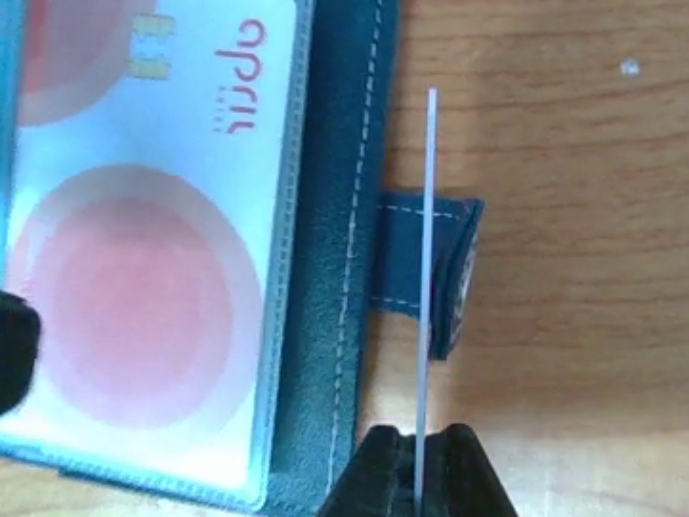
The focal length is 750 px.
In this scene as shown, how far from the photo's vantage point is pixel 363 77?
126mm

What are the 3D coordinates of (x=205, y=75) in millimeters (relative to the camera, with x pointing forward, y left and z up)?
(129, 24, 32)

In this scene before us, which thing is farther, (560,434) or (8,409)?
(560,434)

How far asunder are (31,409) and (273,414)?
49 millimetres

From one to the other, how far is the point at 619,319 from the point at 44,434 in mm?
107

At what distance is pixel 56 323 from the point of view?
14.3 cm

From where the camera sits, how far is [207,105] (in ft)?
0.42

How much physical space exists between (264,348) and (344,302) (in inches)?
0.62

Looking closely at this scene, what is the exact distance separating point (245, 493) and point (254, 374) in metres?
0.02

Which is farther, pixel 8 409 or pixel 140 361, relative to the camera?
pixel 140 361

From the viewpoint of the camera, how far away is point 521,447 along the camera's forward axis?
0.442 ft

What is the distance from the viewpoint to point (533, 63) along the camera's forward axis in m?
0.13

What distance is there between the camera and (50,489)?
161 millimetres

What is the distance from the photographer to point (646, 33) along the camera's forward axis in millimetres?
121

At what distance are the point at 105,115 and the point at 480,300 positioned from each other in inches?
2.94

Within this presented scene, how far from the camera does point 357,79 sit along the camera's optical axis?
126mm

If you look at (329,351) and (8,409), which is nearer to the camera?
(8,409)

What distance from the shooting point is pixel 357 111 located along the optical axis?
12.7 cm

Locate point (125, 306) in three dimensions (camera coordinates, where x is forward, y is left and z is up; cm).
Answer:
(13.8, 3.9, -0.8)

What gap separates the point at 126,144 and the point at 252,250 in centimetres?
3.0

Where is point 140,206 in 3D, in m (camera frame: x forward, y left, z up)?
(0.135, 0.036, 0.009)
